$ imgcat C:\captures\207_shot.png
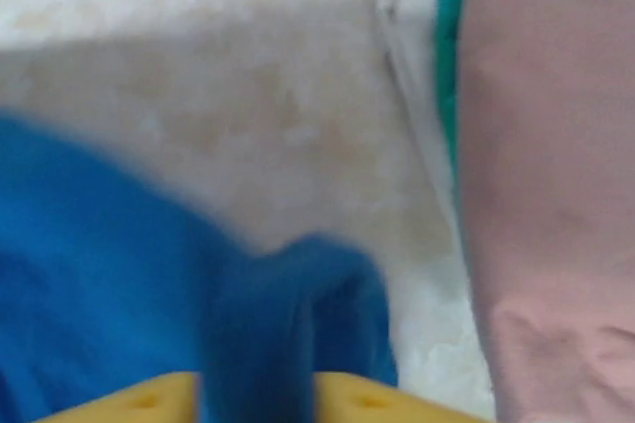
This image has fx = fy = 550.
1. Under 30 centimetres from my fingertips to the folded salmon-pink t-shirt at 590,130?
Yes.
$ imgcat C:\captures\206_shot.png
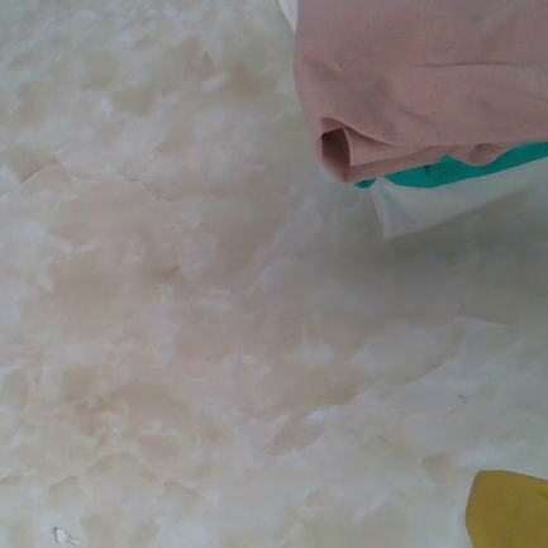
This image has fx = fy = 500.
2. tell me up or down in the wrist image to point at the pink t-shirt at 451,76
Up.
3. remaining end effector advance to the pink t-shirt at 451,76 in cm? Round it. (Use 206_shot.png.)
12 centimetres.
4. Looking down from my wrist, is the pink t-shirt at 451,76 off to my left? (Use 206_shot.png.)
No.
